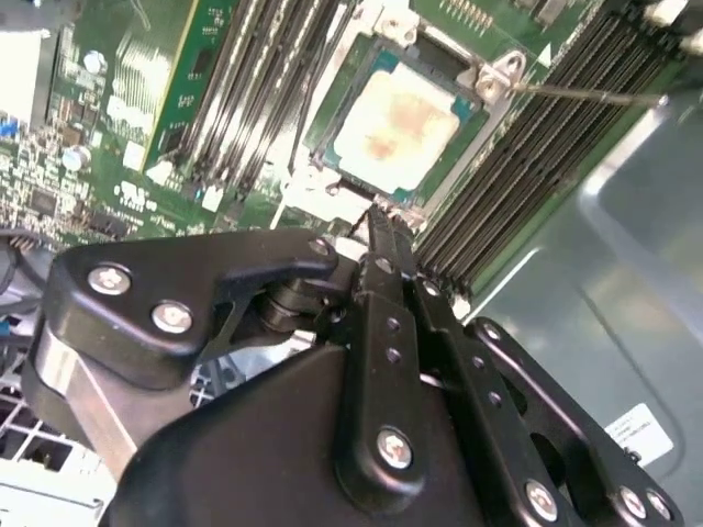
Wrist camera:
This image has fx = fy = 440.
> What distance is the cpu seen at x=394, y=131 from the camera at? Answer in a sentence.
The depth of the cpu seen at x=394, y=131 is 183 mm.
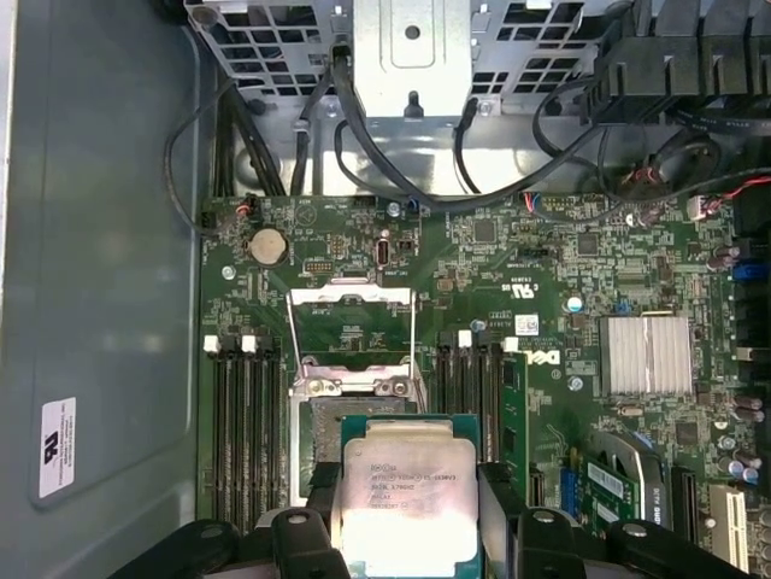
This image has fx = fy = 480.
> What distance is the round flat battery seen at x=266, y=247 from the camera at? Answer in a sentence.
The depth of the round flat battery seen at x=266, y=247 is 267 mm.
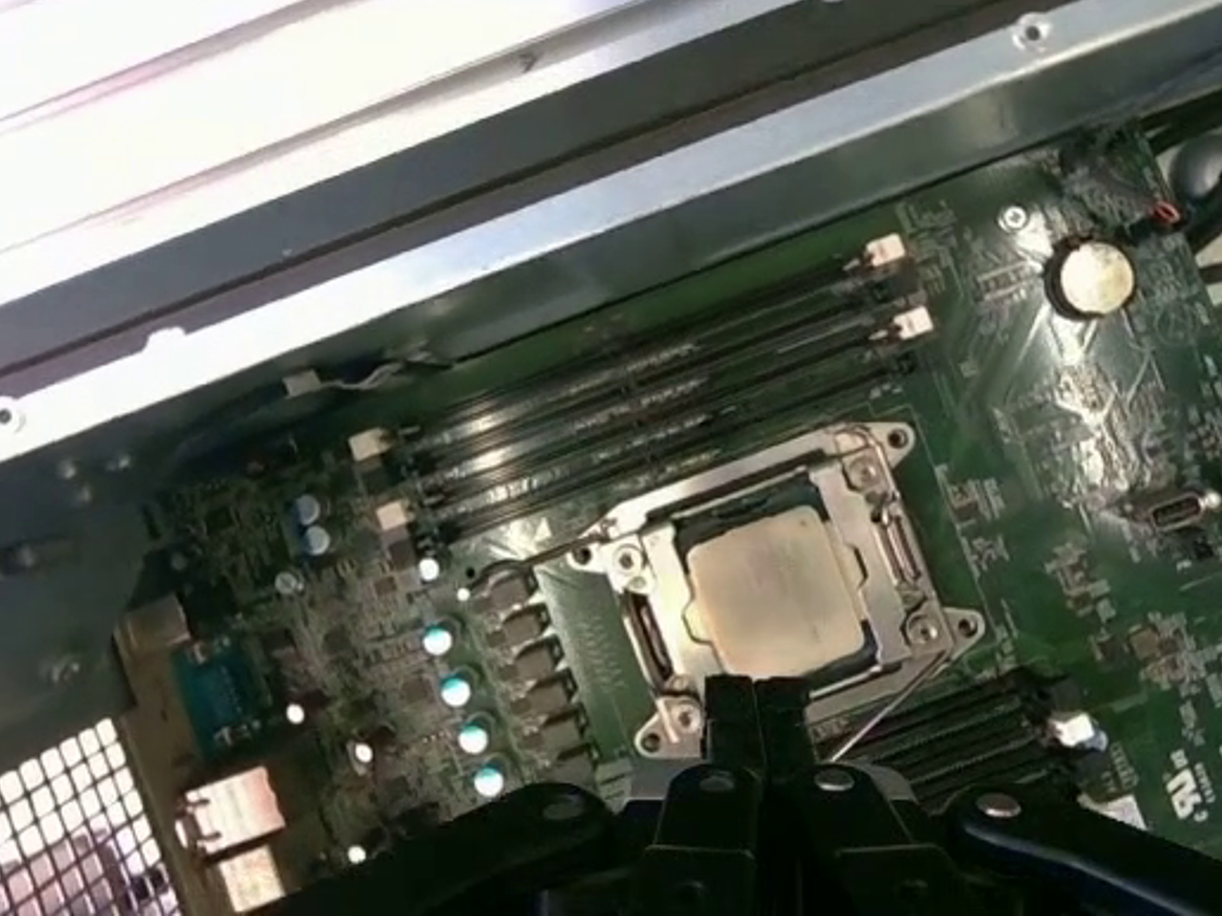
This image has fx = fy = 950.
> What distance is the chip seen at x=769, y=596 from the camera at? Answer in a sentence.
The depth of the chip seen at x=769, y=596 is 255 mm.
